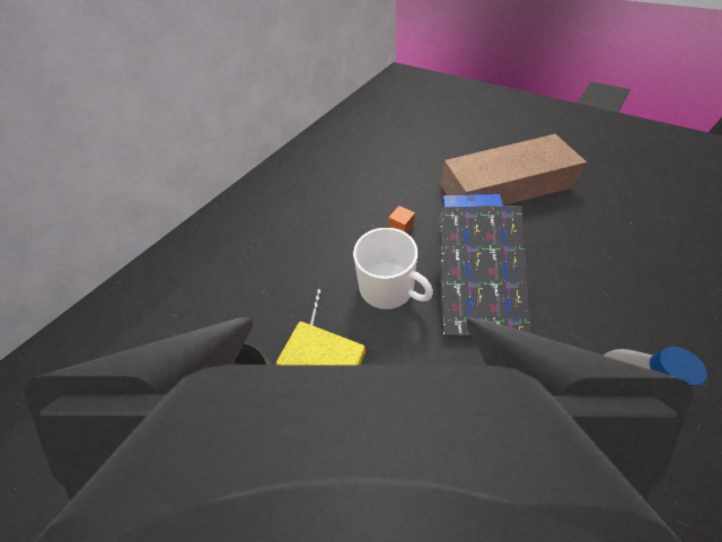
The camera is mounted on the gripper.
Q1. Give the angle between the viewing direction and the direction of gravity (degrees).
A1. ~35°

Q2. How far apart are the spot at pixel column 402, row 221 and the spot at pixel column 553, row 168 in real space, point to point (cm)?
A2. ~28 cm

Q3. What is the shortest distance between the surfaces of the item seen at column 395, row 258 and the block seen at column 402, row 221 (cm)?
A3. ~6 cm

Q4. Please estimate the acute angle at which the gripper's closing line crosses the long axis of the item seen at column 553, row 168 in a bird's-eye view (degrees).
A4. ~15°

